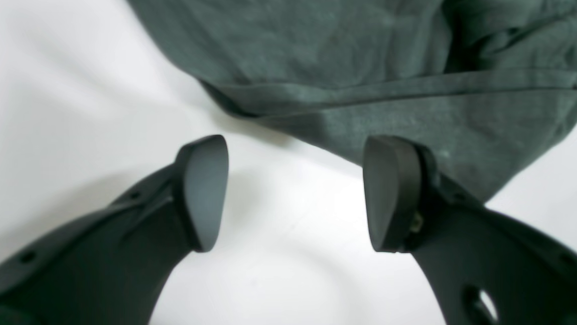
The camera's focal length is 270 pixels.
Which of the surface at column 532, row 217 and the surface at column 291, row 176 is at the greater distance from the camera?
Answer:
The surface at column 532, row 217.
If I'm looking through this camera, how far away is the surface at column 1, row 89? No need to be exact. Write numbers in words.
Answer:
One hundred fifty-three millimetres.
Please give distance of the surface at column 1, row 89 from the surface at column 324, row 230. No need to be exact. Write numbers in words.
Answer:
One hundred ninety-four millimetres.
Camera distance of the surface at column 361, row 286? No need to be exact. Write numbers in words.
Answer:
One hundred sixty-eight millimetres.
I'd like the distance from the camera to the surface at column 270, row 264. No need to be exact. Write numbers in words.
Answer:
One hundred sixty-two millimetres.
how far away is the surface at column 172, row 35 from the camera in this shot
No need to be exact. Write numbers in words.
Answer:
One hundred fifty-three millimetres.
